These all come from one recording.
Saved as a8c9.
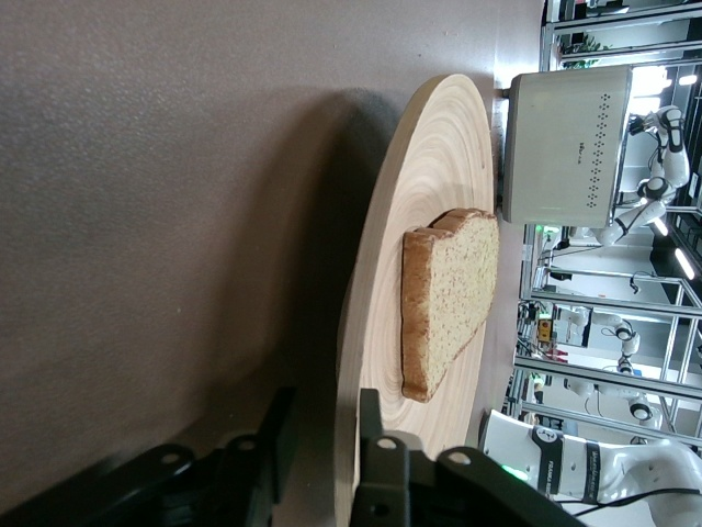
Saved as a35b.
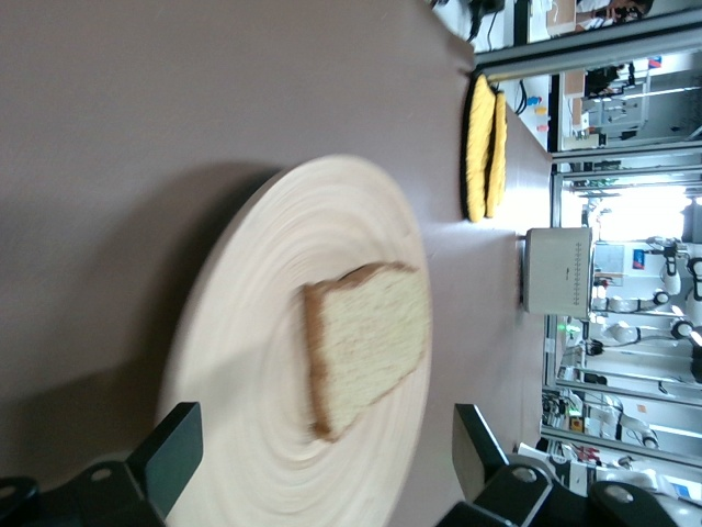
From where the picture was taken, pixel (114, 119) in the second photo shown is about 0.188 meters away.
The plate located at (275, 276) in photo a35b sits 0.261 meters from the camera.
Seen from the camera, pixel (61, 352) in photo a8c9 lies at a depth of 0.098 meters.
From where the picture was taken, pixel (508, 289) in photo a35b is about 1.033 meters away.
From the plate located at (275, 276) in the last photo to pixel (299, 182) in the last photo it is 0.058 meters.
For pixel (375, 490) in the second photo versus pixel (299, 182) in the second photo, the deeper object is pixel (375, 490) in the second photo.
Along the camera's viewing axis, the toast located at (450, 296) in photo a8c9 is 0.297 meters out.
